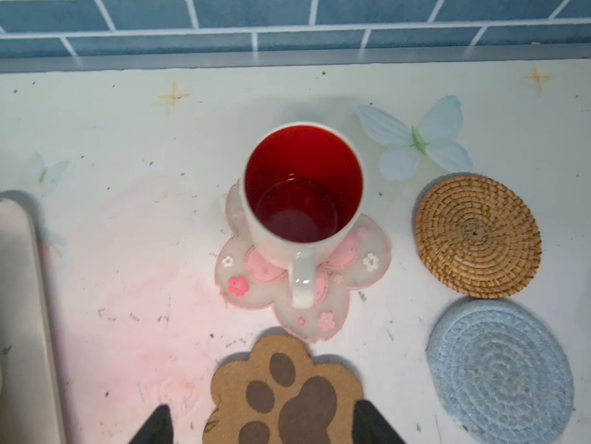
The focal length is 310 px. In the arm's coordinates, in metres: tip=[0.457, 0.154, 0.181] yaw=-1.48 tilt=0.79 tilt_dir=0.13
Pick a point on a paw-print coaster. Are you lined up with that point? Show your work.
Paw-print coaster: pixel (287, 420)
Where the gripper would land, going straight down: (264, 373)
Gap right in the image ≈ 0.017 m
Gap up in the image ≈ -0.032 m
Image right, in the arm's axes = (cos(yaw), sin(yaw)) = (cos(-1.48), sin(-1.48)) = (0.091, -0.996)
Image up, in the arm's axes = (-sin(yaw), cos(yaw)) = (0.996, 0.091)
Move = gap right * image right + gap up * image up = 0.017 * (0.091, -0.996) + (-0.032) * (0.996, 0.091) = (-0.030, -0.020) m
New position = tip + move = (0.457, 0.154) + (-0.030, -0.020) = (0.427, 0.134) m
Length of the move = sqrt((-0.030)^2 + (-0.020)^2) = 0.036 m
Lined up (within 0.02 m)? 0.036 >= 0.02, so no
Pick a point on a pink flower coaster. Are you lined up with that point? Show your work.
Pink flower coaster: pixel (369, 264)
Where the gripper would land, going straight down: (264, 373)
Gap right in the image ≈ 0.093 m
Gap up in the image ≈ 0.086 m
Image right, in the arm's axes = (cos(yaw), sin(yaw)) = (cos(-1.48), sin(-1.48)) = (0.091, -0.996)
Image up, in the arm's axes = (-sin(yaw), cos(yaw)) = (0.996, 0.091)
Move = gap right * image right + gap up * image up = 0.093 * (0.091, -0.996) + 0.086 * (0.996, 0.091) = (0.094, -0.085) m
New position = tip + move = (0.457, 0.154) + (0.094, -0.085) = (0.551, 0.069) m
Length of the move = sqrt(0.094^2 + (-0.085)^2) = 0.127 m
Lined up (within 0.02 m)? 0.127 >= 0.02, so no
